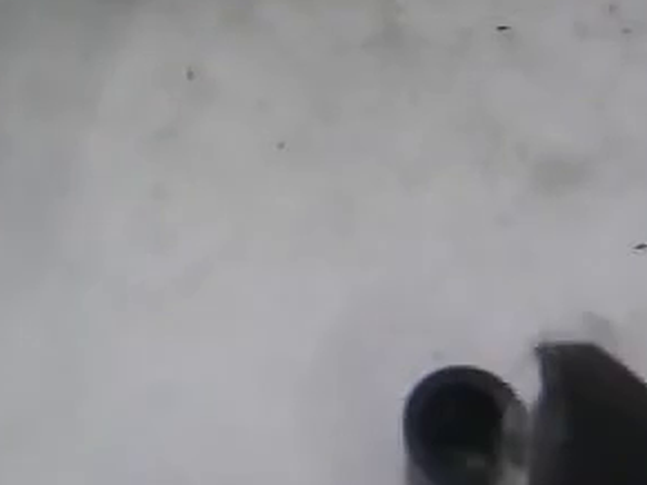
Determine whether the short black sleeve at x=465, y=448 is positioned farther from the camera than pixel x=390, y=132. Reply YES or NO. NO
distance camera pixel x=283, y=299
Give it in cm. 20 centimetres
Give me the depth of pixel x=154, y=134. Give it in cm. 22 centimetres
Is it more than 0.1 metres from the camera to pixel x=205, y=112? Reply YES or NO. YES
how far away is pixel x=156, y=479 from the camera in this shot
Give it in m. 0.19 metres
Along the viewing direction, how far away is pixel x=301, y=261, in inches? 8 inches
